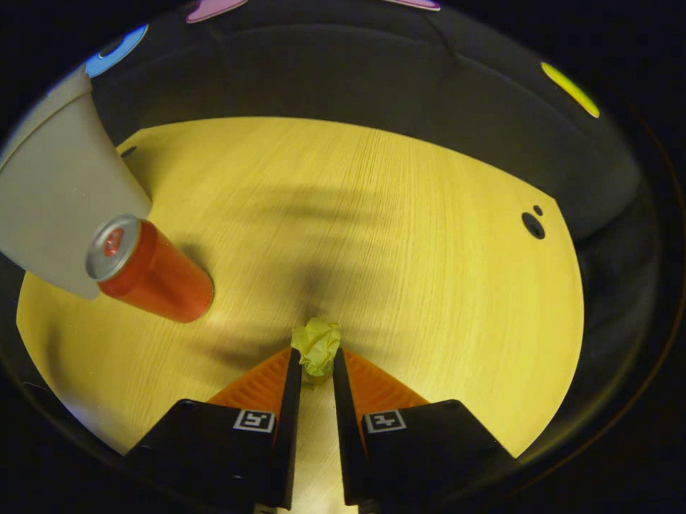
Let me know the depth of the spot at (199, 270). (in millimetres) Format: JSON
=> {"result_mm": 163}
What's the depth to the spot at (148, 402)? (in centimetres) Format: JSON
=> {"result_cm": 11.4}
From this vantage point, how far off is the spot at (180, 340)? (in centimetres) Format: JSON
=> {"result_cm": 15.4}
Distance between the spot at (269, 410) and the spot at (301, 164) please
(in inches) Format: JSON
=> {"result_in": 11.3}
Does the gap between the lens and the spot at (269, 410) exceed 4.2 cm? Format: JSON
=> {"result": true}
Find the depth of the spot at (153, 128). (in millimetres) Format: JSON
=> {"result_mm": 341}
